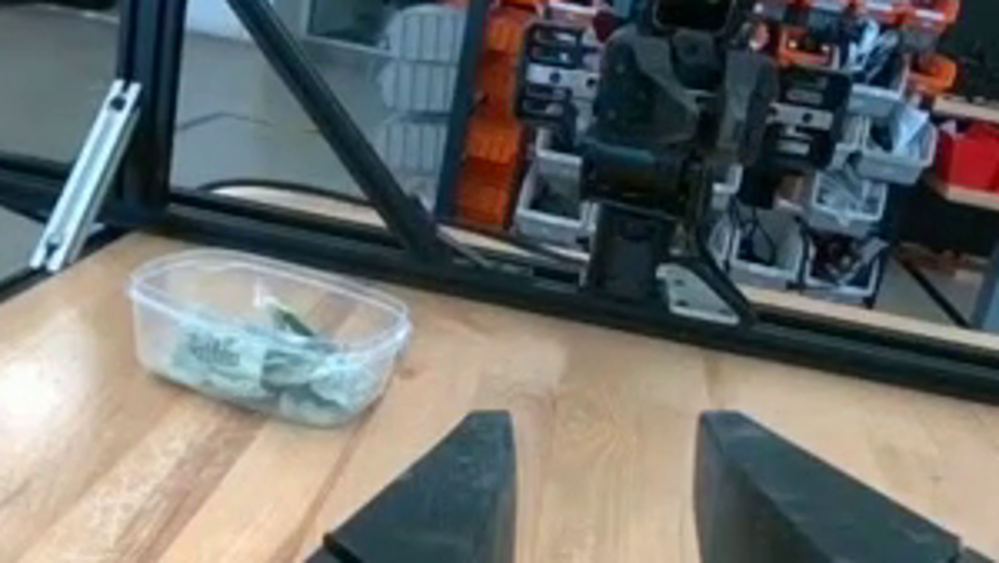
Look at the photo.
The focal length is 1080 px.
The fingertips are 8.1 inches off the tabletop.
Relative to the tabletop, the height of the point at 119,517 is 0.0 inches.
